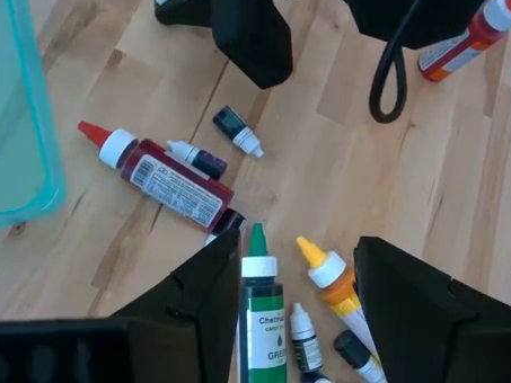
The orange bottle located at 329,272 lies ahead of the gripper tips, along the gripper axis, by 137 mm.
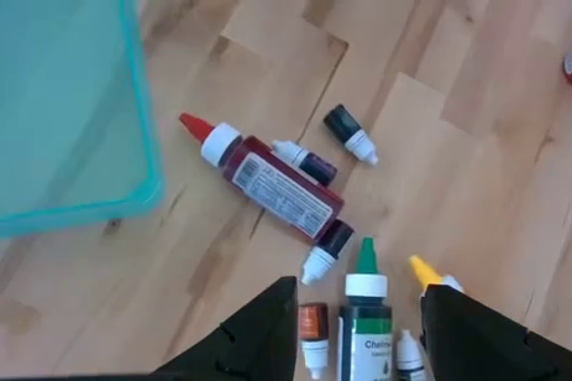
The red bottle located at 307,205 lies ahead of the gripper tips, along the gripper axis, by 144 mm.
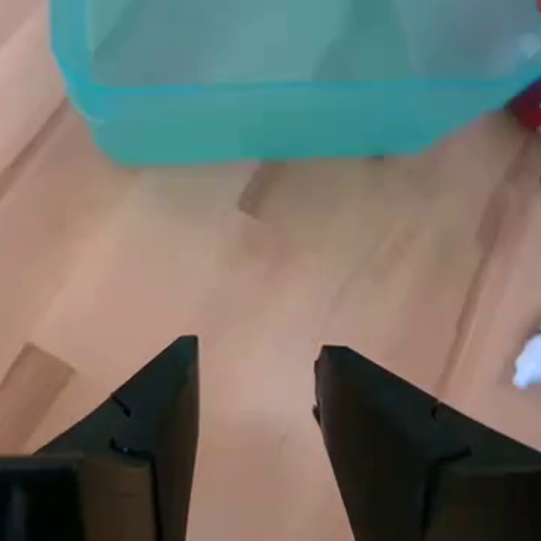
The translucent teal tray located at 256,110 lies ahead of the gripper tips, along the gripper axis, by 99 mm.
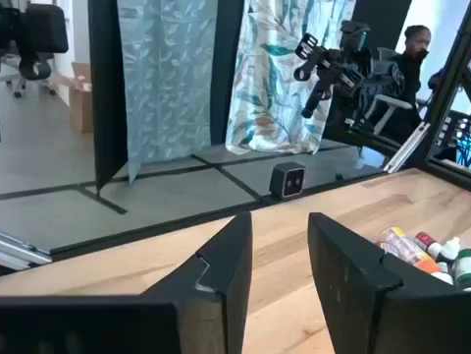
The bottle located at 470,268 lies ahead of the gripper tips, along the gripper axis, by 203 mm.
